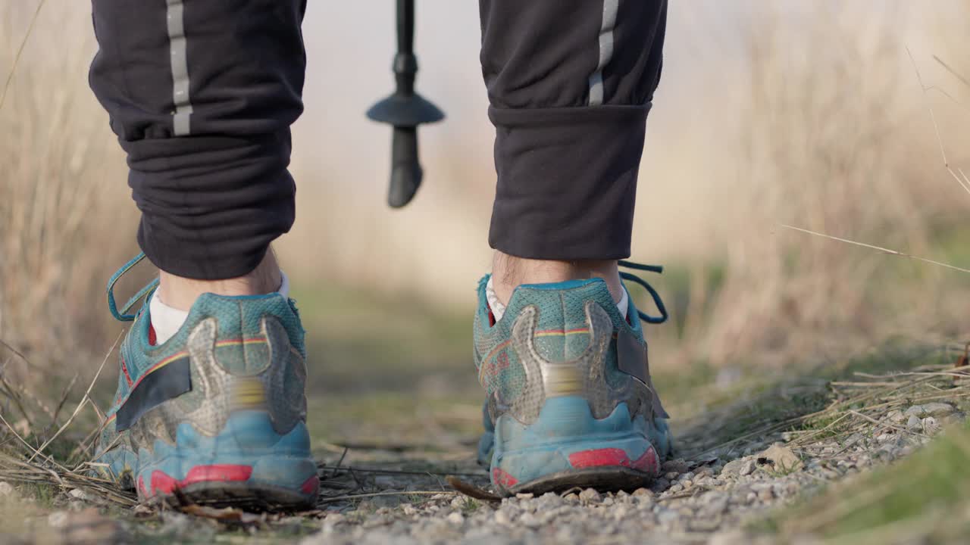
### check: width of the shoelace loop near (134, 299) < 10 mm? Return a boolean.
False

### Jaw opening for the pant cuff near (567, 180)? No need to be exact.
About 77 mm.

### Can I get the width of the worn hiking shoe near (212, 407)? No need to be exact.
About 99 mm.

